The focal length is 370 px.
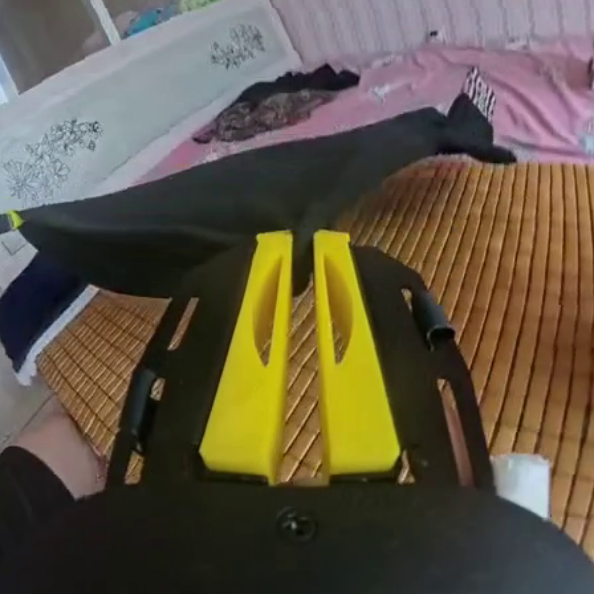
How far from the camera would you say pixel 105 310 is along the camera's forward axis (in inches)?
32.48

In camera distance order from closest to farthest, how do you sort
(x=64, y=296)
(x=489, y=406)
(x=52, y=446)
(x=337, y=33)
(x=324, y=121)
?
(x=489, y=406) < (x=52, y=446) < (x=64, y=296) < (x=324, y=121) < (x=337, y=33)

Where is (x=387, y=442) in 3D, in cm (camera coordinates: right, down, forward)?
(1.6, 2.7, 6.5)

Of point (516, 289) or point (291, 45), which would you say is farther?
point (291, 45)

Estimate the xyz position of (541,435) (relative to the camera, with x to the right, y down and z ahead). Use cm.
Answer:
(26.0, 15.9, 34.3)

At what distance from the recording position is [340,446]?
6.6 cm

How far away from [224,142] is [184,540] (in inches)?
58.34

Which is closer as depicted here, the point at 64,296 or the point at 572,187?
the point at 572,187

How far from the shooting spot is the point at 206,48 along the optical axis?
1.478 meters

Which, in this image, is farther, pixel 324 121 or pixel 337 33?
pixel 337 33

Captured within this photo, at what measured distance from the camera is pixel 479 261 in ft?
1.765

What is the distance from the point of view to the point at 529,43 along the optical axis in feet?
3.625

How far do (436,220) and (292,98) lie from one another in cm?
92.3

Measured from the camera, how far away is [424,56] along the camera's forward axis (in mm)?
1336

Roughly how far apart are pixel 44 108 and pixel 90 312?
2.809ft

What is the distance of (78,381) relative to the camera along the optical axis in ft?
2.248

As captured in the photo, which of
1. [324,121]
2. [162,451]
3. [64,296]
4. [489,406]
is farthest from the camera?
[324,121]

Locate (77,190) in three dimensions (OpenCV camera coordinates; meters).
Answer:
(-0.828, -0.373, 1.218)

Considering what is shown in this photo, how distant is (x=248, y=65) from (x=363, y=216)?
1428 mm

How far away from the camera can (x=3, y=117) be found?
3.180ft

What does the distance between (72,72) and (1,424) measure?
145.8 centimetres

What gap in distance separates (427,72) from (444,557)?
1.533 metres

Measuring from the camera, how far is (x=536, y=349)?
0.412 m
